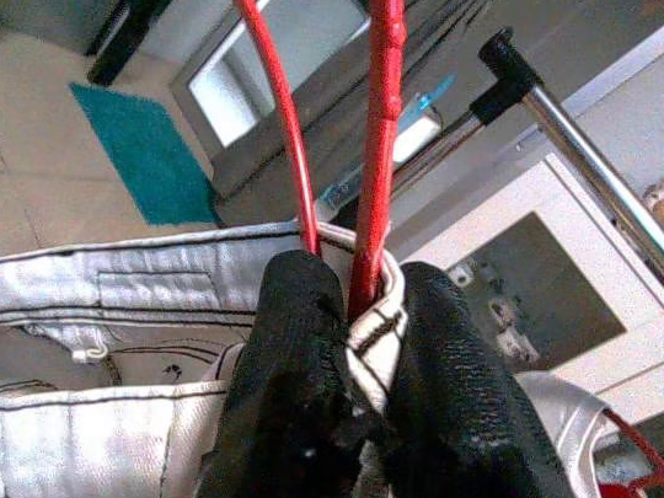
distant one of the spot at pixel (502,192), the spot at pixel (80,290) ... The spot at pixel (502,192).
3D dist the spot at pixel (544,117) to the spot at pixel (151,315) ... 14.5 in.
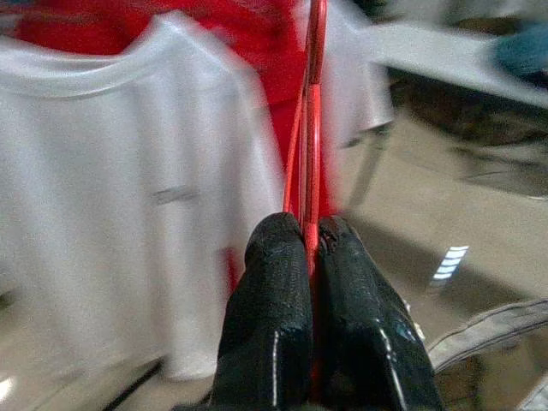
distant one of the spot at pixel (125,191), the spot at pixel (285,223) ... The spot at pixel (125,191).
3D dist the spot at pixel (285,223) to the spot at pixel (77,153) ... 15.3 in.
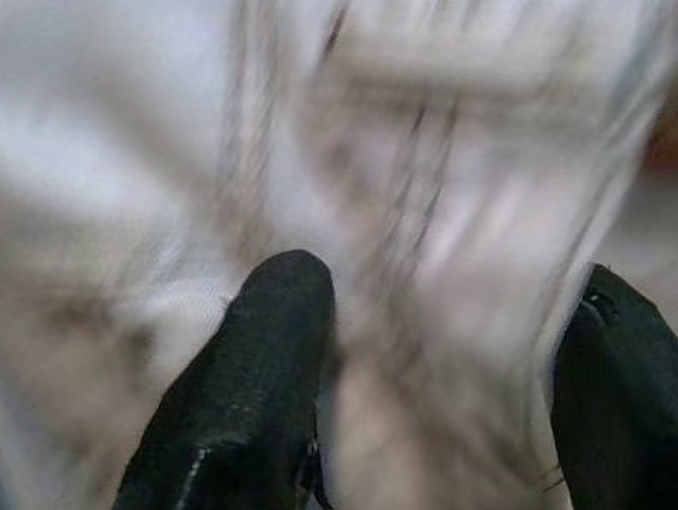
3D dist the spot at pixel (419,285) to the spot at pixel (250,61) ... 2.1 in.
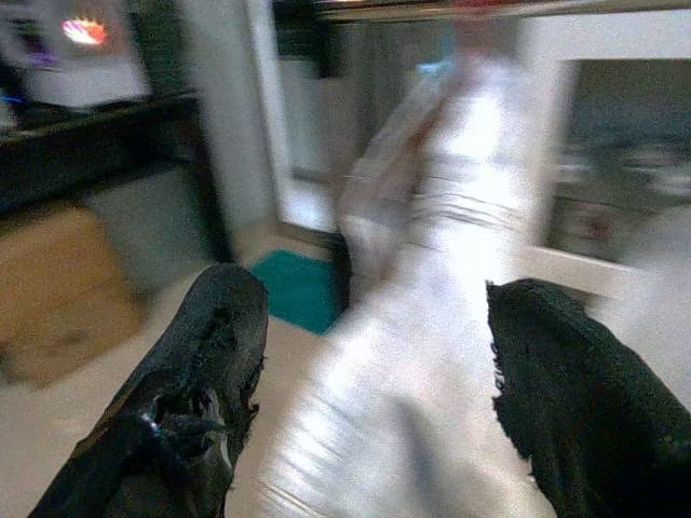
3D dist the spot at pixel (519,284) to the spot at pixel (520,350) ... 0.5 in.
